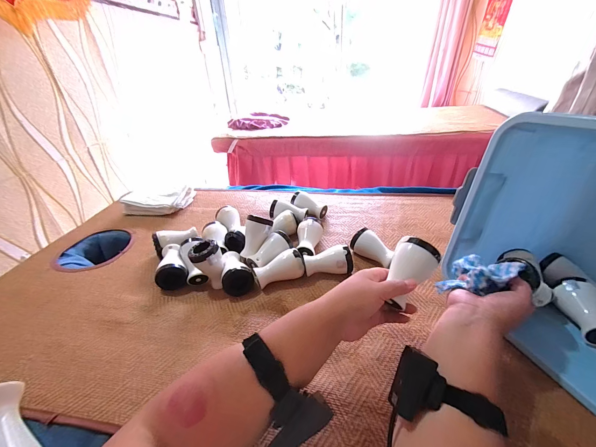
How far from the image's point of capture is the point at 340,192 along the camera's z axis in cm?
84.5

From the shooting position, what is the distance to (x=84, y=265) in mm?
618

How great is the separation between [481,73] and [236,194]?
207.0cm

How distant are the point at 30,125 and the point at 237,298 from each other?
1.239 meters

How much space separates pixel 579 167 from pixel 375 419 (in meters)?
0.523

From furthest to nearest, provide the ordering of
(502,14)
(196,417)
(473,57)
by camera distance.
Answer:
(473,57)
(502,14)
(196,417)

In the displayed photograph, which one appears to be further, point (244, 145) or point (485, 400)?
point (244, 145)

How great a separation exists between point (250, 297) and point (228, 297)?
0.145 feet

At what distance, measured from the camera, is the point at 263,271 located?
506mm

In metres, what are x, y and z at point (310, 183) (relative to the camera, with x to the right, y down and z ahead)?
(0.063, -0.208, 1.390)

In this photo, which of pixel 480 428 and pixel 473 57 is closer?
pixel 480 428

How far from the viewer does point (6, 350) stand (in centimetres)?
42.8

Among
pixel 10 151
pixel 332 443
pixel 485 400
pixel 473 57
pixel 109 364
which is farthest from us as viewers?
pixel 473 57

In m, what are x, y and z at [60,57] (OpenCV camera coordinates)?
(-1.056, -0.739, 1.188)

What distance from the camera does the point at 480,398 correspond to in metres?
0.287

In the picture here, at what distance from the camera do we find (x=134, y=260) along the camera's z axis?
0.604 meters

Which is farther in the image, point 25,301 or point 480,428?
point 25,301

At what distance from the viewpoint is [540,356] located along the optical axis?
0.376 m

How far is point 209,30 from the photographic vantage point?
2.320 m

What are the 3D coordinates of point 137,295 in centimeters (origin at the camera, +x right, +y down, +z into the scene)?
(-31.3, 14.0, 52.3)

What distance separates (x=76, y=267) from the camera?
606 mm

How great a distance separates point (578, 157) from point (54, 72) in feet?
5.800

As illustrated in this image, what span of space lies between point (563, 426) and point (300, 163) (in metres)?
1.207
